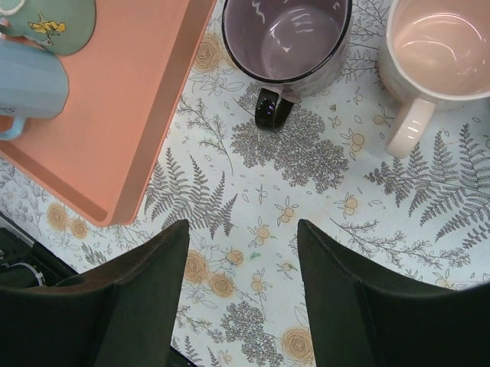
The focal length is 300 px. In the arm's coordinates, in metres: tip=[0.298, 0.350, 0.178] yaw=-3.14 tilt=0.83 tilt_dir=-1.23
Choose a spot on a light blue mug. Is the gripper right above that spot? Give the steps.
Light blue mug: at (33, 76)
Spot straight below the gripper: (300, 190)
Gap right in the picture ≈ -0.279 m
Gap up in the picture ≈ 0.120 m
Picture right, in the arm's axes = (cos(yaw), sin(yaw)) = (cos(-3.14), sin(-3.14)) = (-1.000, -0.002)
Picture up, in the arm's axes = (-sin(yaw), cos(yaw)) = (0.002, -1.000)
Move = gap right × picture right + gap up × picture up = -0.279 × (-1.000, -0.002) + 0.120 × (0.002, -1.000) = (0.279, -0.119) m
New position = tip + move = (0.298, 0.350) + (0.279, -0.119) = (0.577, 0.231) m
Distance to move = √(0.279² + (-0.119)²) = 0.303 m
Lined up (within 0.02 m)? 0.303 ≥ 0.02, so no
